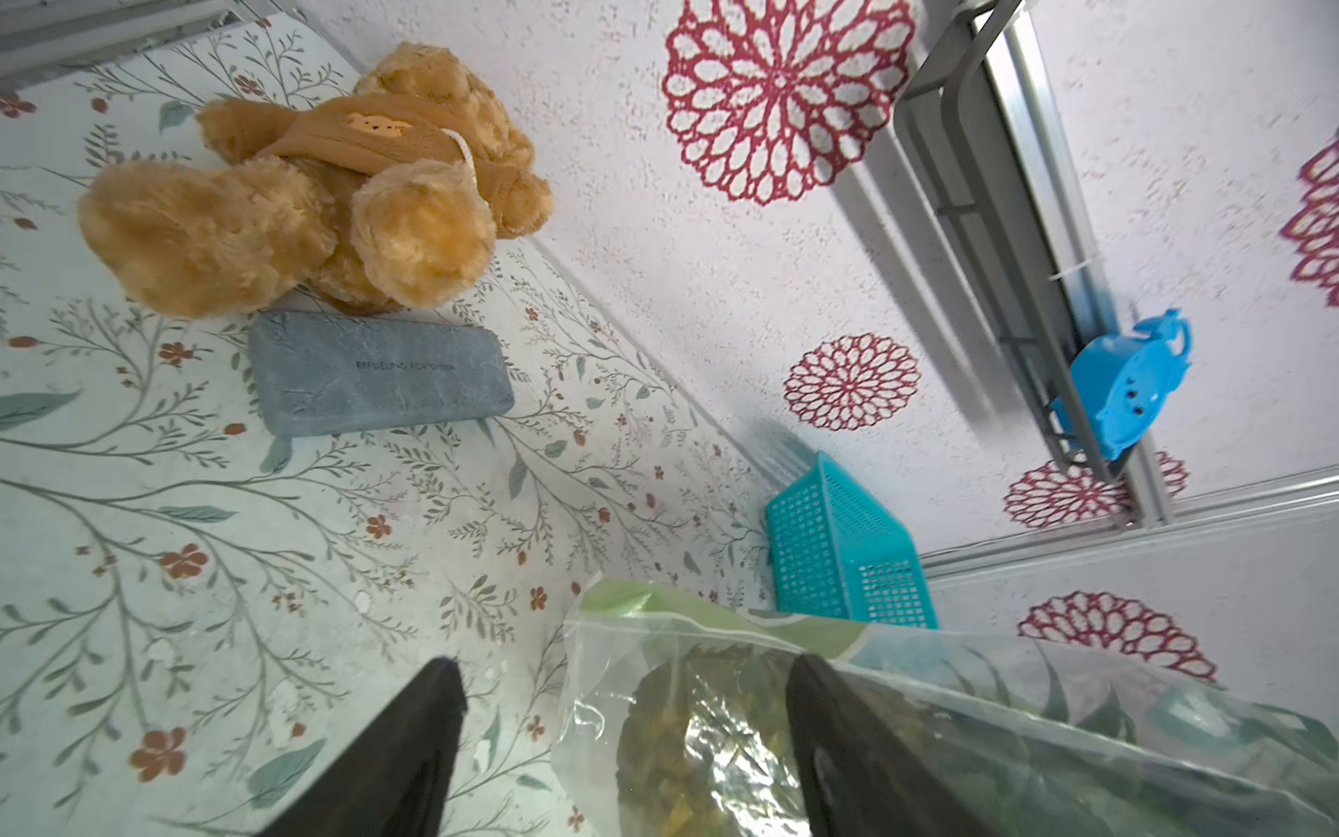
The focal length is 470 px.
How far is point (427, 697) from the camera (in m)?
0.081
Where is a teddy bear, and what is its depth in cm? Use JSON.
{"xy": [365, 199], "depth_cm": 21.3}
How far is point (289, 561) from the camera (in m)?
0.263
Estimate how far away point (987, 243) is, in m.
0.369
